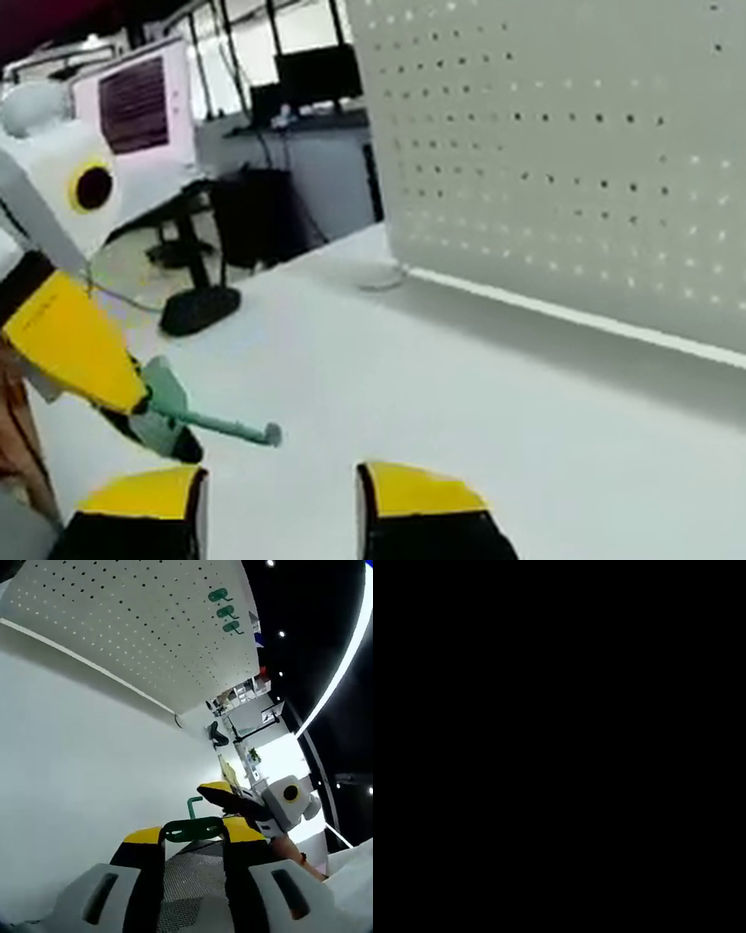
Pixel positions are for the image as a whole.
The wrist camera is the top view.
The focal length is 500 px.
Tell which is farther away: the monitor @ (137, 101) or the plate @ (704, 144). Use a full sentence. Between the monitor @ (137, 101) and the plate @ (704, 144), the one lying at greater depth is the monitor.
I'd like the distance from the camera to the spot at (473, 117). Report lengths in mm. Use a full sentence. From where the picture was taken, the spot at (473, 117) is about 440 millimeters away.
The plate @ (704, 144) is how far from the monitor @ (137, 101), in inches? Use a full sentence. Going straight from the monitor @ (137, 101) to the plate @ (704, 144) covers 32.6 inches.
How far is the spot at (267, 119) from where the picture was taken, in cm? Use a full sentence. The spot at (267, 119) has a depth from the camera of 284.3 centimeters.
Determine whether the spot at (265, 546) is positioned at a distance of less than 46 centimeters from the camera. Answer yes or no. yes
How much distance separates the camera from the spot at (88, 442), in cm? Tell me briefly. The spot at (88, 442) sits 35.0 centimeters from the camera.
